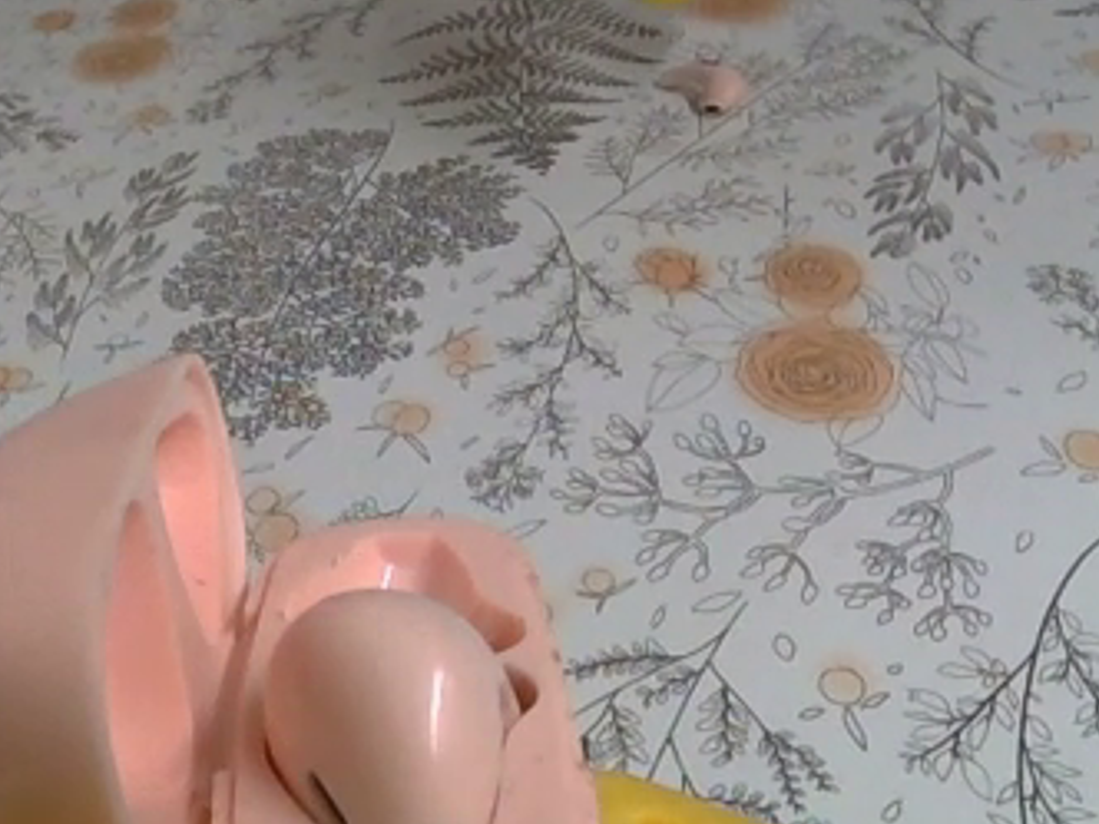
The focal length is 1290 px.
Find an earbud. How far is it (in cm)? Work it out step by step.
Position in the image: (388, 706)
Edge pixels: (266, 731), (504, 731)
Size in pixels = 504 − 266 = 238 px
Real size ≈ 1.2 cm
Depth = focal length × real size / size in pixels = 1290 × 1.2 / 238 = 6.5 cm
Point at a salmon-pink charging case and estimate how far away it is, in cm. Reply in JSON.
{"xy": [81, 633], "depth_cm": 5.9}
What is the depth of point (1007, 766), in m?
0.240
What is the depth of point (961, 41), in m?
0.450
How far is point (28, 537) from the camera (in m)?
0.065
